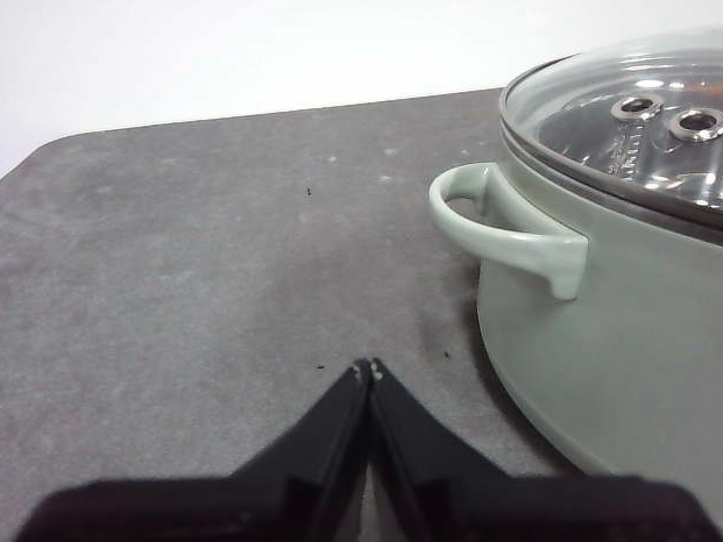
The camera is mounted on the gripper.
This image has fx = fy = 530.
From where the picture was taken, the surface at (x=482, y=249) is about 7.2 inches away.
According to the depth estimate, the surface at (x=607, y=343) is 7.2 inches from the camera.
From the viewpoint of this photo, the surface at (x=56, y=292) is 15.7 inches away.
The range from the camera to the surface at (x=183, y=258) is 16.8 inches.
